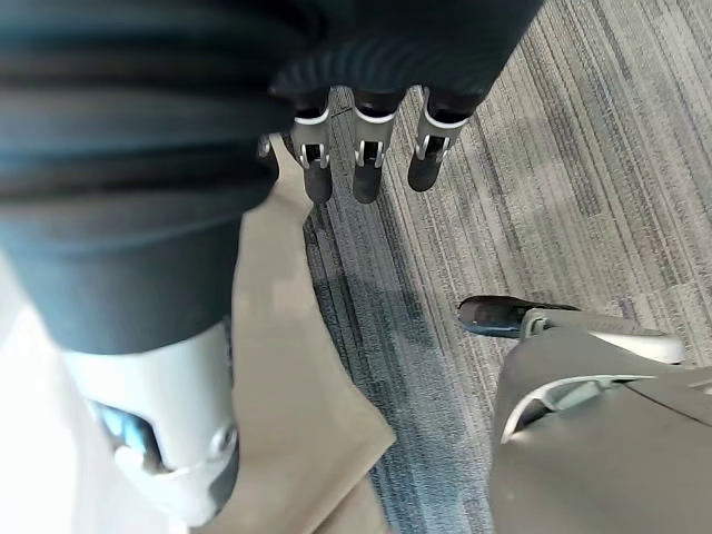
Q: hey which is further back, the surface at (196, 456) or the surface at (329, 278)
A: The surface at (329, 278)
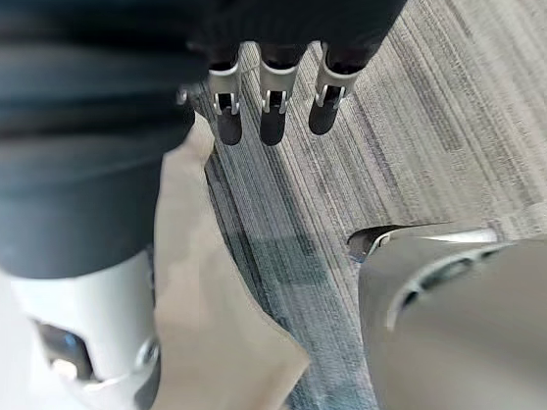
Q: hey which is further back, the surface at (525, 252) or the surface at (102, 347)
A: The surface at (525, 252)
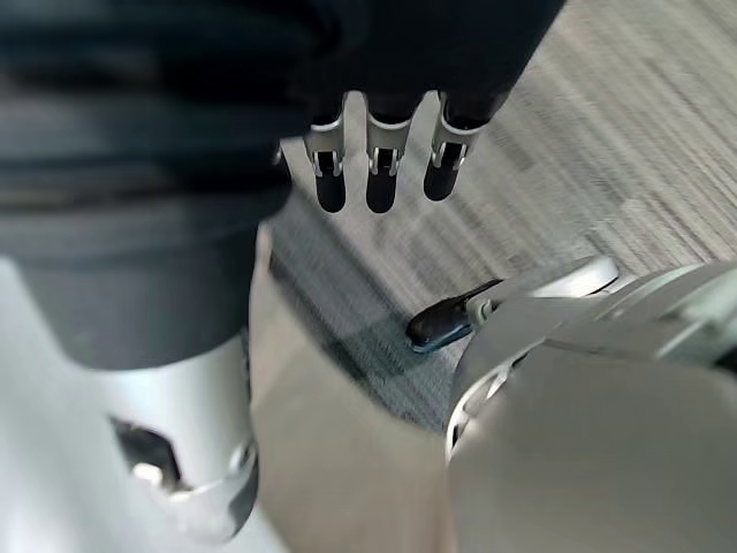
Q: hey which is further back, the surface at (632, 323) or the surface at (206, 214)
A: The surface at (632, 323)
